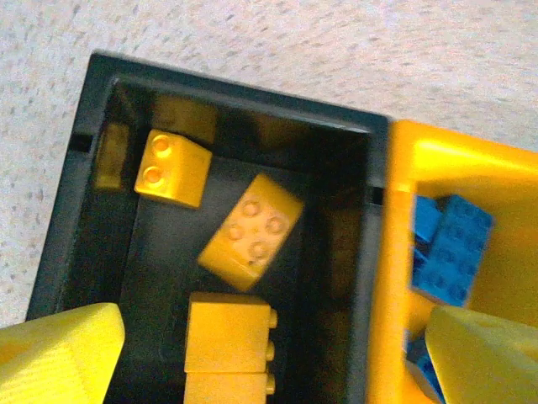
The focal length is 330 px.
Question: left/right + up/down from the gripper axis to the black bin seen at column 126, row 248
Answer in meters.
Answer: In the end effector's frame, pointing the fingers straight at the black bin seen at column 126, row 248 calls for a shift of 0.079 m to the left and 0.029 m down.

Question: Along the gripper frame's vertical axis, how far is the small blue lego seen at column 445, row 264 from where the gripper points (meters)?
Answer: You'd move 0.048 m down.

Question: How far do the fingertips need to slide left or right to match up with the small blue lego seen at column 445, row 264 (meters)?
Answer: Maybe 0.102 m to the right.

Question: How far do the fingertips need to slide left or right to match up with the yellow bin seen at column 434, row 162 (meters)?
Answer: Maybe 0.076 m to the right.

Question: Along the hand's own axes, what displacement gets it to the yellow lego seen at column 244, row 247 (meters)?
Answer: Move 0.016 m to the left, 0.028 m down and 0.076 m forward.

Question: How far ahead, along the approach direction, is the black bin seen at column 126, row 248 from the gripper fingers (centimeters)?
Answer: About 7.5 cm, forward only.

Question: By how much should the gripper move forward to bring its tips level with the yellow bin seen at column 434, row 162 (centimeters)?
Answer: The yellow bin seen at column 434, row 162 is 8.0 cm ahead.

